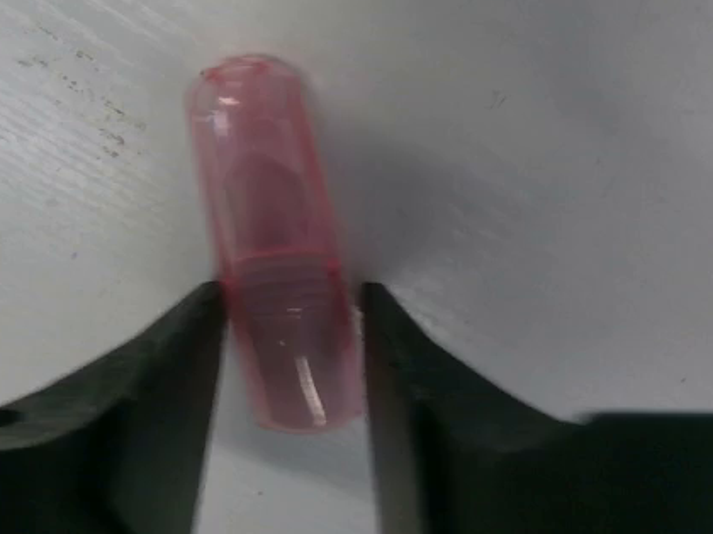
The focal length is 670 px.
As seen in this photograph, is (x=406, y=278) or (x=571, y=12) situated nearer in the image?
(x=571, y=12)

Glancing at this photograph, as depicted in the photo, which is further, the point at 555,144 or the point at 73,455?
the point at 555,144

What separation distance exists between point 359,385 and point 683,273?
0.075m

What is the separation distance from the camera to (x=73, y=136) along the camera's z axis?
4.91 inches

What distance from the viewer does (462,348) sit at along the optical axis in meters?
0.156

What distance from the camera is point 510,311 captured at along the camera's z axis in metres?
0.152

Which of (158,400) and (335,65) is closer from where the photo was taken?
(158,400)

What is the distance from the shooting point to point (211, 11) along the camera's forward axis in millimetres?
114

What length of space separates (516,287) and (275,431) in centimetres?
6.8

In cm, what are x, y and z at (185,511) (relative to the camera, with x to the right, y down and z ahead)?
(-2.9, 4.1, 11.3)

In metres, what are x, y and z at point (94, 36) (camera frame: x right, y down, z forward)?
(-0.048, -0.042, 0.115)

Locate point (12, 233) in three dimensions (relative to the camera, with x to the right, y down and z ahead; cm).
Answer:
(-7.2, -0.7, 13.5)

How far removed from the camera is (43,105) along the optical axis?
12.1cm

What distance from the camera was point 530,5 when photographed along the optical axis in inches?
4.60

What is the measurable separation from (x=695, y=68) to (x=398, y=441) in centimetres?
9.1

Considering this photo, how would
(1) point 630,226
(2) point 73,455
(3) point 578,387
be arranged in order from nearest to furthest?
(2) point 73,455, (1) point 630,226, (3) point 578,387

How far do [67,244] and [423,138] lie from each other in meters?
0.077

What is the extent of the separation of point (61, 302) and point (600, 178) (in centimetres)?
11.7

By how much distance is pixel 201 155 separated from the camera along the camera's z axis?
0.417 ft

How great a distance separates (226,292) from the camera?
14.2 centimetres

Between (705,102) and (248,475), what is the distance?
13.5 cm

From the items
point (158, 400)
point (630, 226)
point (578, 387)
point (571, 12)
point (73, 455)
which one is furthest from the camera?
point (578, 387)

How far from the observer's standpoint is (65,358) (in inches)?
6.00
